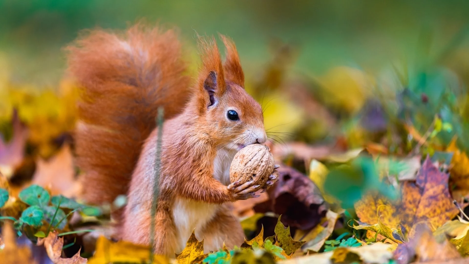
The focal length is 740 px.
Depth-wise, of the thin plant stem near 156,180 and pixel 98,67, the nearer is the thin plant stem near 156,180.
Along the camera's viewing axis, the walnut is 60.4 cm out.
The distance between the lens and the dry curled leaf near 361,252 is 54.7 cm.
Comparing pixel 342,188 with pixel 279,213, the object at greater depth is pixel 279,213.
